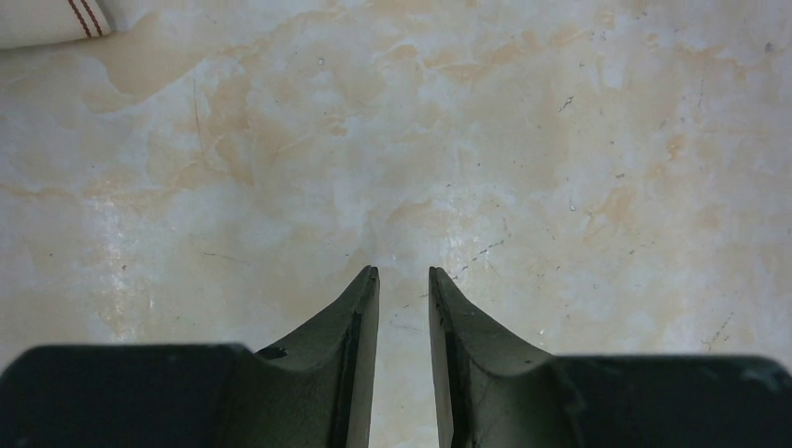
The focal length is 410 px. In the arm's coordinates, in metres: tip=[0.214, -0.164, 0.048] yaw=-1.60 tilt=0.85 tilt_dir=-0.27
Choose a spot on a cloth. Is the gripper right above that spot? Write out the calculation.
Cloth: at (39, 22)
Spot straight below the gripper: (381, 262)
Offset right in the picture ≈ -0.120 m
Offset up in the picture ≈ 0.087 m
Picture right, in the arm's axes = (cos(yaw), sin(yaw)) = (cos(-1.60), sin(-1.60)) = (-0.029, -1.000)
Picture up, in the arm's axes = (-sin(yaw), cos(yaw)) = (1.000, -0.029)
Move = offset right * picture right + offset up * picture up = -0.120 * (-0.029, -1.000) + 0.087 * (1.000, -0.029) = (0.090, 0.117) m
Goal = tip + move = (0.214, -0.164) + (0.090, 0.117) = (0.304, -0.047) m
Distance to move = sqrt(0.090^2 + 0.117^2) = 0.148 m
Lined up (within 0.02 m)? 0.148 >= 0.02, so no
